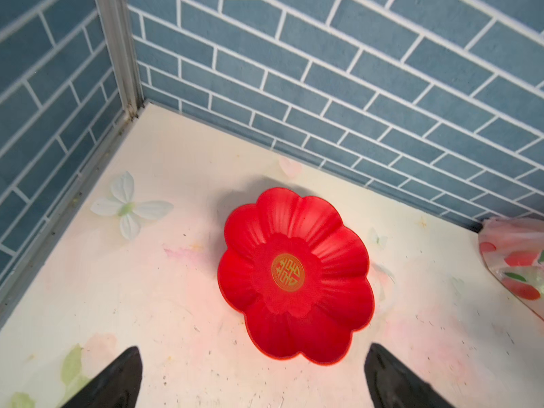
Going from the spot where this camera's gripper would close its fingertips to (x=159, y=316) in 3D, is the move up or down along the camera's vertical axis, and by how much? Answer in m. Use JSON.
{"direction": "down", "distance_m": 0.088}

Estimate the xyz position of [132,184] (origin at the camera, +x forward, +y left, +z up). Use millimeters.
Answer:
(372, 238, 30)

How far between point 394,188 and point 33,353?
2.316 ft

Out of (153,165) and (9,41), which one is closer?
(9,41)

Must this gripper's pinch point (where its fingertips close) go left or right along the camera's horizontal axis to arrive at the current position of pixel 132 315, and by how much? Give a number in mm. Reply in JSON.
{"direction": "left", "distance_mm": 181}

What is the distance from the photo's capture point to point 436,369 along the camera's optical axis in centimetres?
40.3

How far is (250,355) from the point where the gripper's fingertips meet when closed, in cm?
26.9

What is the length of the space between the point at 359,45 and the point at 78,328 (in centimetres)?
53.4

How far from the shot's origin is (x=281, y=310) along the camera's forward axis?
360 mm

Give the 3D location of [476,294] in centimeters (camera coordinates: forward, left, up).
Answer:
(52.0, -43.8, -18.5)

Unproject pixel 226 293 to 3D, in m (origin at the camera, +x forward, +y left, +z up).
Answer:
(0.295, 0.062, -0.114)

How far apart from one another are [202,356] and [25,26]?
0.426 m

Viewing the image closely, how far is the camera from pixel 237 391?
28.7cm

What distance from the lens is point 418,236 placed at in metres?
0.544

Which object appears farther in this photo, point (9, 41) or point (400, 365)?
point (9, 41)

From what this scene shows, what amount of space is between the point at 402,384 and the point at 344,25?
410 mm

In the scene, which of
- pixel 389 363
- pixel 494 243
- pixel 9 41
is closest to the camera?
pixel 389 363

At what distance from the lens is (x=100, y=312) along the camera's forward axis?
0.275 metres

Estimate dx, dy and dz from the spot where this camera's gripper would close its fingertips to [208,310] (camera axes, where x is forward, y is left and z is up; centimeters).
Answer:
(23.3, 8.7, -9.0)

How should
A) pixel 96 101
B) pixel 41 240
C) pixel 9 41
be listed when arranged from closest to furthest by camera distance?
1. pixel 9 41
2. pixel 41 240
3. pixel 96 101

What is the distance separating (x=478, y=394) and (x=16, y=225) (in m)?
0.783

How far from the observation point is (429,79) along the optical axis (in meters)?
0.393

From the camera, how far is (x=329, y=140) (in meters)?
0.513

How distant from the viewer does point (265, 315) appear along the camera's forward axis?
1.119ft

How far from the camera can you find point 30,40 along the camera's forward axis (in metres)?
0.256

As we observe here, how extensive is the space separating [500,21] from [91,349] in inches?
25.11
